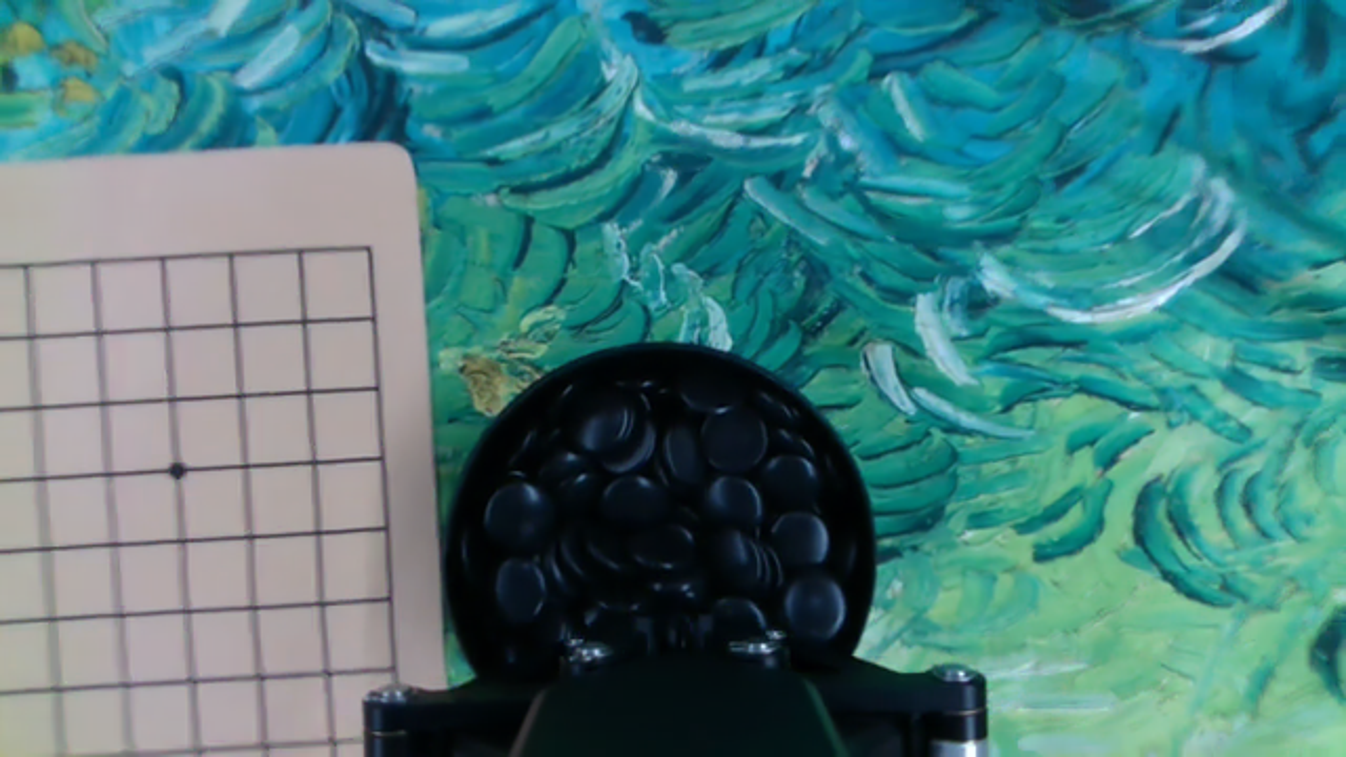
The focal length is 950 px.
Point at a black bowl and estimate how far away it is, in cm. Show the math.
Pixel: (661, 524)
Edges: (448, 523), (865, 490)
Span in pixels = sqrt((865 - 448)**2 + (523 - 490)**2) = 418 px
Actual span ~ 12.6 cm
Depth = focal length * actual span / span in pixels = 950 * 12.6 / 418 = 28.6 cm
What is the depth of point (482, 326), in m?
0.33
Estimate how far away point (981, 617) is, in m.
0.33
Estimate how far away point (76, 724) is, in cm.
32.0
